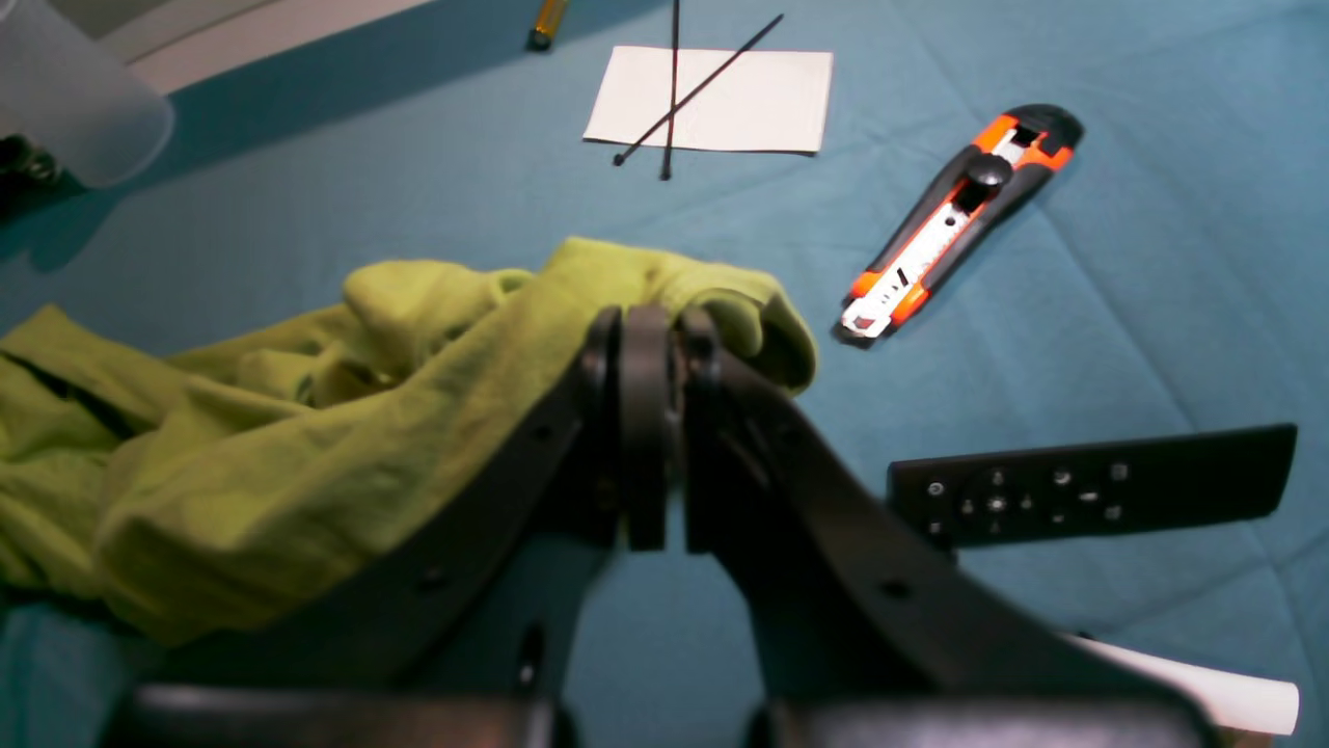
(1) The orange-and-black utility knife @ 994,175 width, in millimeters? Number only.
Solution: 37
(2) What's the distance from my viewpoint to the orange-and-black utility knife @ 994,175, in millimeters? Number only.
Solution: 276
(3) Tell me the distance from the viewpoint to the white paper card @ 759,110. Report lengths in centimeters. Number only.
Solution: 33.8
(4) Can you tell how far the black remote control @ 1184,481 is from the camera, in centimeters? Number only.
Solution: 21.6
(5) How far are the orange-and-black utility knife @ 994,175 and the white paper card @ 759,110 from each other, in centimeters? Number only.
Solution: 13.5
